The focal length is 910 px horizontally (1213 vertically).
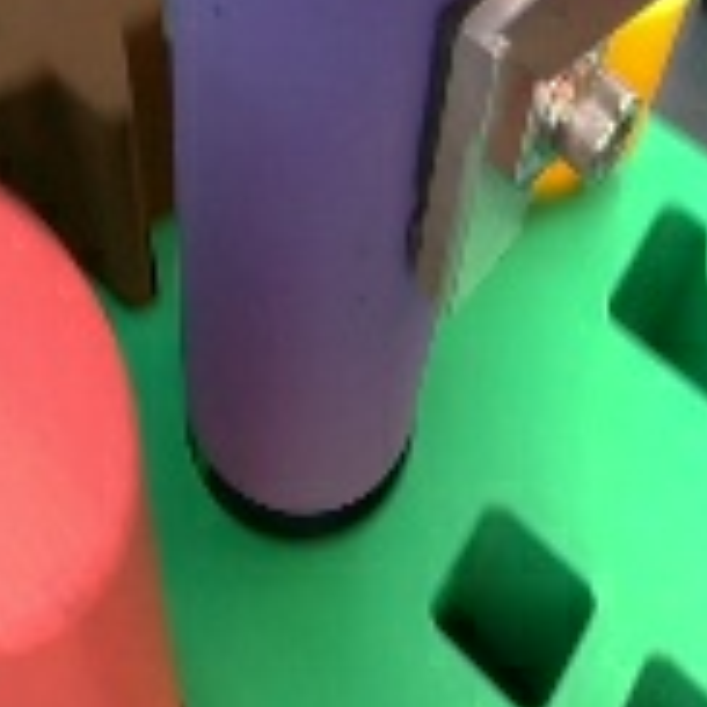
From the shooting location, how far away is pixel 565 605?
206mm

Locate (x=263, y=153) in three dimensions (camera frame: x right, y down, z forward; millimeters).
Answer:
(-13, -22, 132)

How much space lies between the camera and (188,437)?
199 millimetres

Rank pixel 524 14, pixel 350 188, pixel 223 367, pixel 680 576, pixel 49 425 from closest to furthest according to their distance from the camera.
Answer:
1. pixel 49 425
2. pixel 524 14
3. pixel 350 188
4. pixel 223 367
5. pixel 680 576

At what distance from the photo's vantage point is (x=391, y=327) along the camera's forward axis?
0.16 metres

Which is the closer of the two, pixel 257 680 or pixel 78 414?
pixel 78 414

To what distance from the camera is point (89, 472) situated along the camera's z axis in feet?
0.28

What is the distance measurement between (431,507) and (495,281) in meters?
0.05

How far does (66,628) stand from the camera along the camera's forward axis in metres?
0.08

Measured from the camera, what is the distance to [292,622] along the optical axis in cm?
18.7

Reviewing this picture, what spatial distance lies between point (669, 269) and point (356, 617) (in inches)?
4.92

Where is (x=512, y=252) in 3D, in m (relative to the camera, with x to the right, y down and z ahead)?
(0.040, -0.019, 0.233)

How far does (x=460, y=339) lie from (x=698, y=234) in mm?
74

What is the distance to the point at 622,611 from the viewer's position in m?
0.20

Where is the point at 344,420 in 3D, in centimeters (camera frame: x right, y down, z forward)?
(-0.2, 0.9, 17.2)

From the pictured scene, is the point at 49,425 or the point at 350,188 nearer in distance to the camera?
the point at 49,425

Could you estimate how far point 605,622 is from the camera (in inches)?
7.63

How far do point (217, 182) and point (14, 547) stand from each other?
0.07 m

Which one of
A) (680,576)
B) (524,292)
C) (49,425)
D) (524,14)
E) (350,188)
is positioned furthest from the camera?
(524,292)

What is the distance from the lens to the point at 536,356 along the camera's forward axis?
0.725 feet

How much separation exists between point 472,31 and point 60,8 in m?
0.11

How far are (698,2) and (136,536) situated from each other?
33.4 cm
